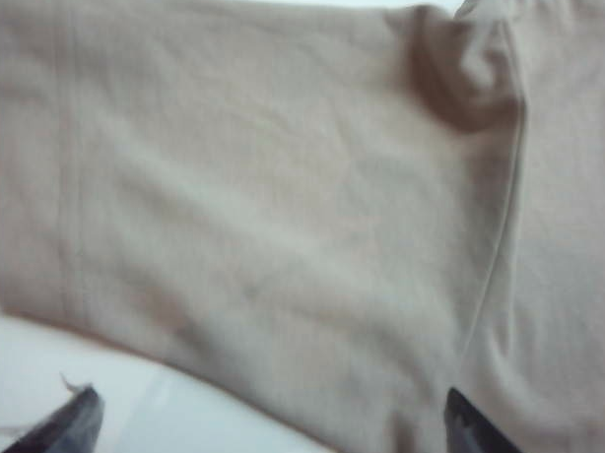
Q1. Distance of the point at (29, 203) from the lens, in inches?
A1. 6.0 inches.

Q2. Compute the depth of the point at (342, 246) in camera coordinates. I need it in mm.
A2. 191 millimeters.

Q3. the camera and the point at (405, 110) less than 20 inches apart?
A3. Yes.

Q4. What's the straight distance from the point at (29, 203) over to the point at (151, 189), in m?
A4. 0.039 meters.

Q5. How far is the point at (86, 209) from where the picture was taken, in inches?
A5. 6.2 inches.

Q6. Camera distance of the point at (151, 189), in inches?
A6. 6.6 inches.

